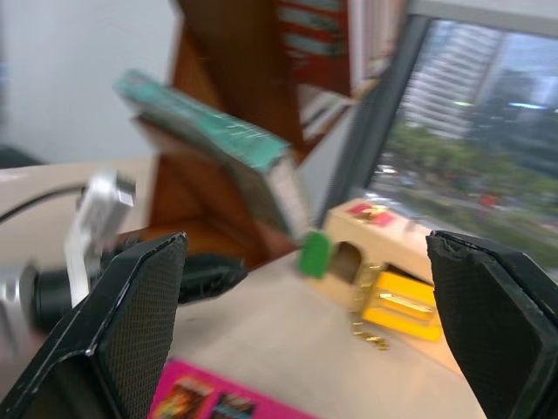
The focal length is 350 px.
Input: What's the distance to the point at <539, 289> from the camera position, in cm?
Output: Approximately 6.4cm.
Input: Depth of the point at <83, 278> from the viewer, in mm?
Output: Approximately 227mm.
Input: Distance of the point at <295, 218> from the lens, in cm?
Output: Approximately 37.3cm.
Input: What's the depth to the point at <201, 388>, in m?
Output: Approximately 0.285m.
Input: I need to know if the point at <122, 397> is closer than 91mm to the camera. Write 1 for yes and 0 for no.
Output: 1
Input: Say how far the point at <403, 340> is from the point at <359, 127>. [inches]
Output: Approximately 18.4in.
